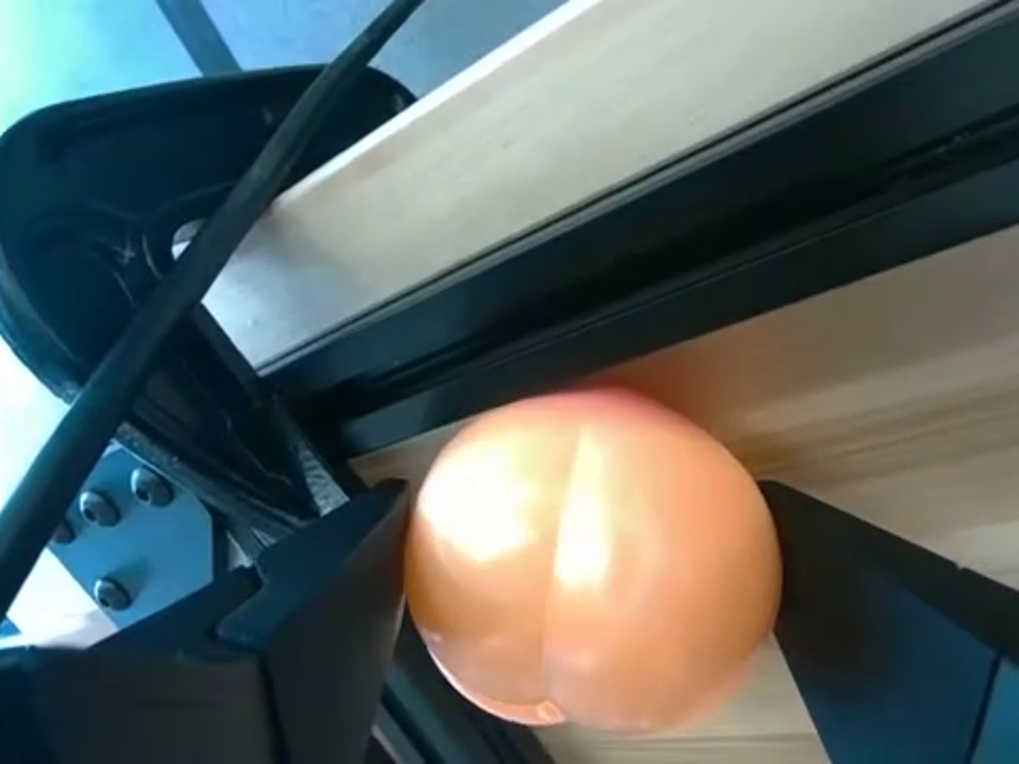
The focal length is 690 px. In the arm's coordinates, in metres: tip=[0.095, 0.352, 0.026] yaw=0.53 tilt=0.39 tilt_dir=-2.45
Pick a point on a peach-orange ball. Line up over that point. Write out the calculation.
Peach-orange ball: at (591, 557)
Where the gripper would land: (581, 508)
Error right in the picture ≈ 0.008 m
Error up in the picture ≈ 0.008 m (measured in the arm's xy plane; from this camera angle, the point appears below the landing spot)
Picture right, in the arm's axes = (cos(yaw), sin(yaw)) = (cos(0.53), sin(0.53)) = (0.863, 0.506)
Picture up, in the arm's axes = (-sin(yaw), cos(yaw)) = (-0.506, 0.863)
Move = error right × picture right + error up × picture up = 0.008 × (0.863, 0.506) + 0.008 × (-0.506, 0.863) = (0.003, 0.011) m
Goal = tip + move = (0.095, 0.352) + (0.003, 0.011) = (0.098, 0.363) m
Length of the move = √(0.003² + 0.011²) = 0.011 m
Lined up to begin with (within 0.02 m)? 0.011 < 0.02, so yes
